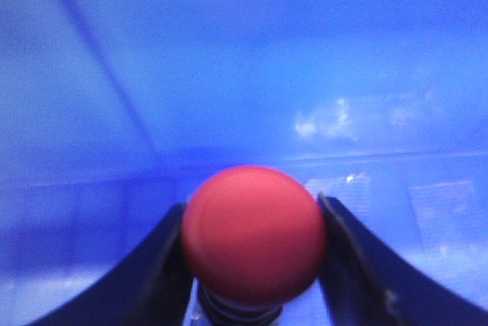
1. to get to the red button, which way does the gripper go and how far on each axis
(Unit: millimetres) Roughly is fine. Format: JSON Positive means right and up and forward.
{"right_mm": -1, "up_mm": 15, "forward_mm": -20}
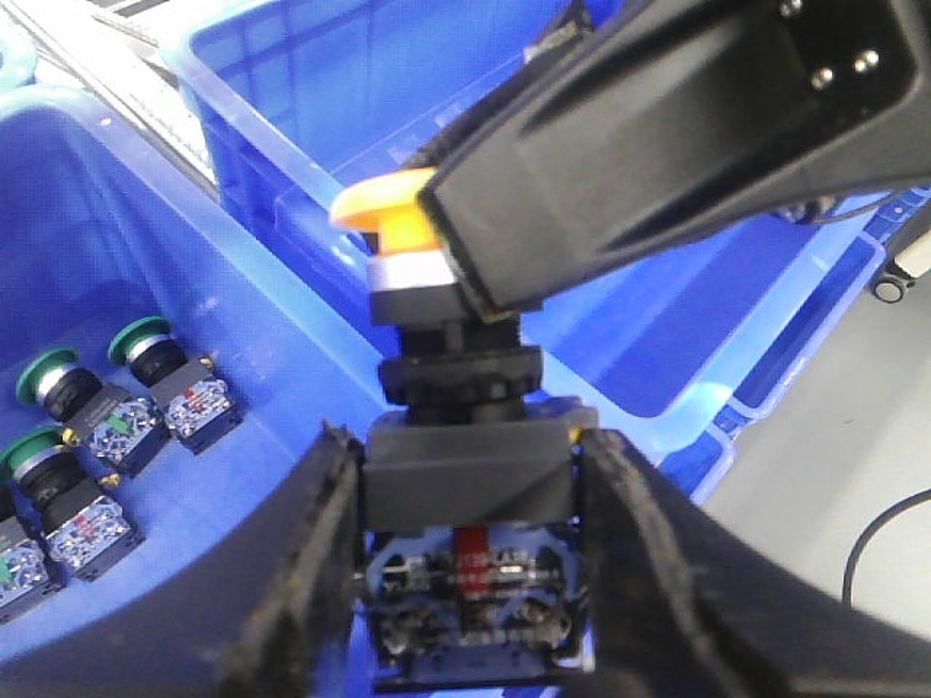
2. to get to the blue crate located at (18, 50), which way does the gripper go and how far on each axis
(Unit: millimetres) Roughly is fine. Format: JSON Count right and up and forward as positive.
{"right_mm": -208, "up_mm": 71, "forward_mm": 271}
